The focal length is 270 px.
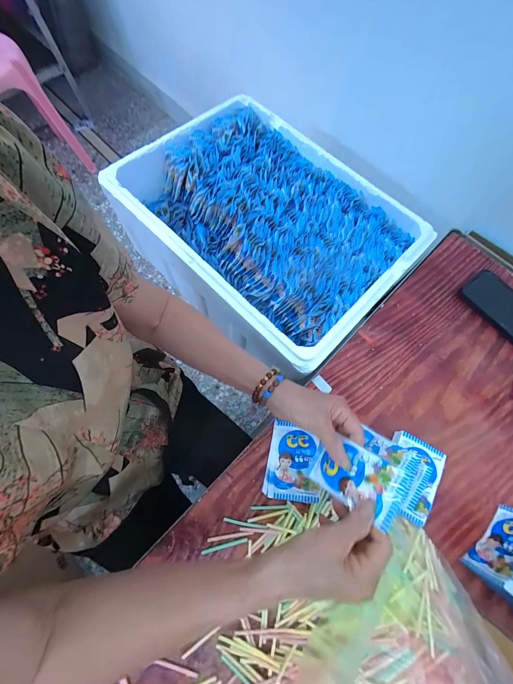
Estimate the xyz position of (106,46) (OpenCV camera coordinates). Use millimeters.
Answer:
(-872, -1720, 1547)

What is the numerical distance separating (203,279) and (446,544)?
0.548 metres

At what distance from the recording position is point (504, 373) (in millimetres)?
456

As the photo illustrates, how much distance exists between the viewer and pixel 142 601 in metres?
0.250

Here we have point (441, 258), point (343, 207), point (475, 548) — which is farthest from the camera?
point (343, 207)

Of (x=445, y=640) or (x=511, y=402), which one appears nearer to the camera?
(x=445, y=640)

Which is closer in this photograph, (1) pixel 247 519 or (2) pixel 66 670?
(2) pixel 66 670

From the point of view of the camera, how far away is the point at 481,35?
0.713 feet

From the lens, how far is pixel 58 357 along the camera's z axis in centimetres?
21.1

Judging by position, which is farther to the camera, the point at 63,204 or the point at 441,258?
the point at 441,258

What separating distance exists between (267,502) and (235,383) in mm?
182

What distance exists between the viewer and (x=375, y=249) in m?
0.541

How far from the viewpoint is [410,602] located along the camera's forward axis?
0.323m

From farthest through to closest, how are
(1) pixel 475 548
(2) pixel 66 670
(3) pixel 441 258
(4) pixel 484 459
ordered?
(3) pixel 441 258
(4) pixel 484 459
(1) pixel 475 548
(2) pixel 66 670

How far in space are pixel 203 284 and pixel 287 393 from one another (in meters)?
0.267

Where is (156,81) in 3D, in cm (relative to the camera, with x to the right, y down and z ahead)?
(-56.0, -146.6, 149.5)

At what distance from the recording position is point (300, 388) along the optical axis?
346mm

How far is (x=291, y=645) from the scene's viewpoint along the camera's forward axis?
13.05 inches

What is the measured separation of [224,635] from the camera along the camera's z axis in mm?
335

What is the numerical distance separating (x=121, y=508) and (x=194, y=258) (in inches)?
17.86

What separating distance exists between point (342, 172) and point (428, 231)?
22.4cm

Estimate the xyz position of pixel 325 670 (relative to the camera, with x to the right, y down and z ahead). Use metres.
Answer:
(0.082, 0.390, 0.315)

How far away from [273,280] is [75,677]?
0.533m
